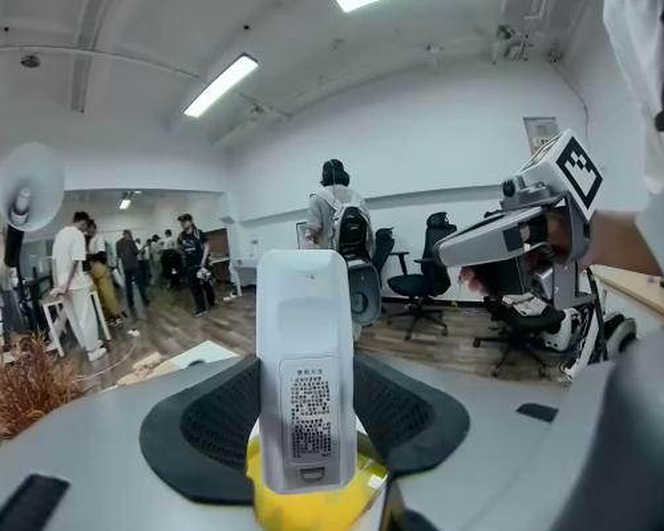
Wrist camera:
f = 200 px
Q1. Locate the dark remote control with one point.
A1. No dark remote control in this image

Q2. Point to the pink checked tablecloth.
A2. Pink checked tablecloth not found

